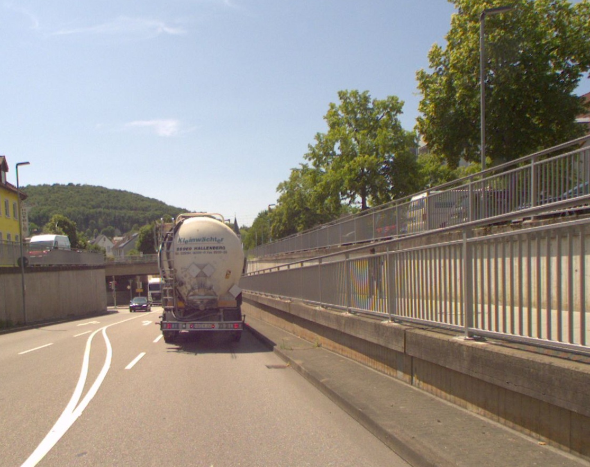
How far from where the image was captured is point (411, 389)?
23.9 ft

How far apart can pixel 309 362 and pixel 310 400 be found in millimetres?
2926

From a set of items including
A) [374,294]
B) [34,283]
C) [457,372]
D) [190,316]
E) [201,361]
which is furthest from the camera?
[34,283]

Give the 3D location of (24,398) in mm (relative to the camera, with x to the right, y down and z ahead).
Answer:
(-3972, 2376, 6767)

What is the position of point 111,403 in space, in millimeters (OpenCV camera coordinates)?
(-2568, 2344, 6668)

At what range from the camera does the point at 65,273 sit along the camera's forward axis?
110 ft

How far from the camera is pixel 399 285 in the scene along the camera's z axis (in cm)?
828

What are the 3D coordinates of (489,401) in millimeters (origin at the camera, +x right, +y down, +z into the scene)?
(1962, 1736, 5667)

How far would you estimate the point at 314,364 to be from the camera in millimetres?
9819

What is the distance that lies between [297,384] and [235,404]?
6.17 feet

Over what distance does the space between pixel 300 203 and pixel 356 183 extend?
60.3 feet

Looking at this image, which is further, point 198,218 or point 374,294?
point 198,218

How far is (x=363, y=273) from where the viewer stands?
10.0 m

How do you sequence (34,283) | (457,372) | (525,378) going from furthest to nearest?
(34,283)
(457,372)
(525,378)

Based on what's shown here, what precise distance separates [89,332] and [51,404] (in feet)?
48.1

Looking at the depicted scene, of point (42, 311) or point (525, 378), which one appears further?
point (42, 311)

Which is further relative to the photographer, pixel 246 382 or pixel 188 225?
pixel 188 225

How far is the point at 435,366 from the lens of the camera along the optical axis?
6.89 m

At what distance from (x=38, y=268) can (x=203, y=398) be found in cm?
2435

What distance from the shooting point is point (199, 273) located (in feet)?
45.5

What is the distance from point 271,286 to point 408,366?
50.0 ft

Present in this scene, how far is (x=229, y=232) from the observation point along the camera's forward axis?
14509 mm

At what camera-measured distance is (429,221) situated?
16022 mm
